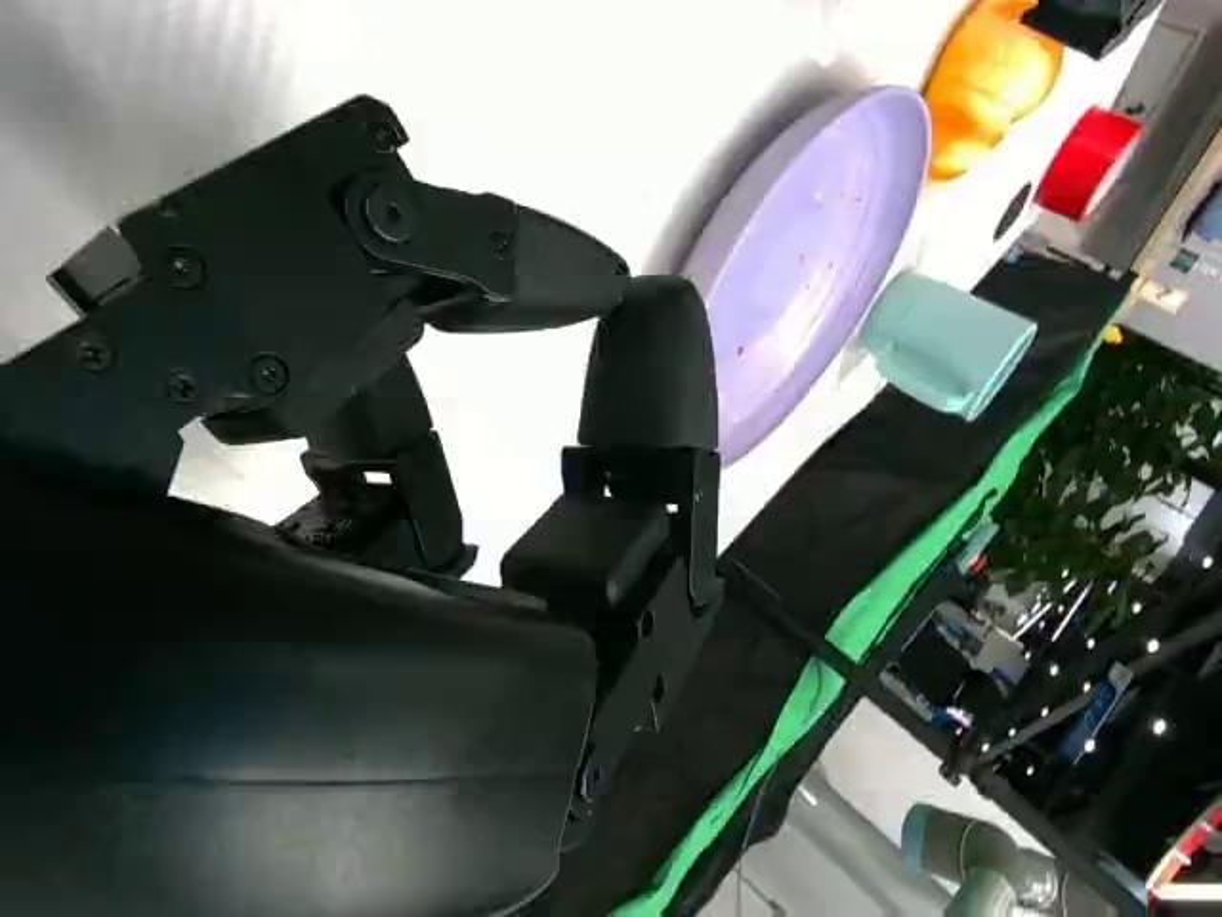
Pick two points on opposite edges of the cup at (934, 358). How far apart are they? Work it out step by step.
True size ~ 8.2 cm
Edges: (914, 399), (967, 293)
Size in pixels = sqrt((967 - 914)**2 + (399 - 293)**2) = 119 px
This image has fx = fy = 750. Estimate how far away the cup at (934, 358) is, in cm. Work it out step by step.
Distance from the camera = focal length * true size / size in pixels = 750 * 8.2 / 119 = 51.7 cm
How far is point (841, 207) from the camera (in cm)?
36.6
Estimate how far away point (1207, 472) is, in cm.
383.5
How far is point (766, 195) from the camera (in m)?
0.267
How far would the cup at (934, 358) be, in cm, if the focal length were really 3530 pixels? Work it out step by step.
Distance from the camera = focal length * true size / size in pixels = 3530 * 8.2 / 119 = 243.2 cm
